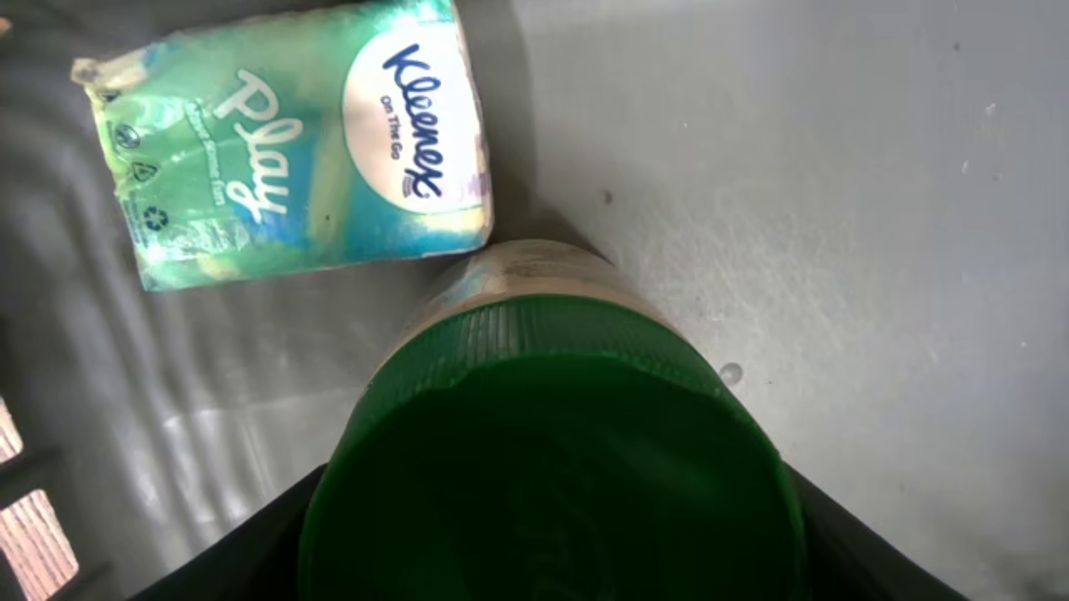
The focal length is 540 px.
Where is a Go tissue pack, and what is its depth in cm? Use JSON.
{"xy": [291, 127], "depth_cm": 10.7}
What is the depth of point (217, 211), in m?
0.109
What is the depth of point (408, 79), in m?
0.107
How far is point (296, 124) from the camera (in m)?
0.107
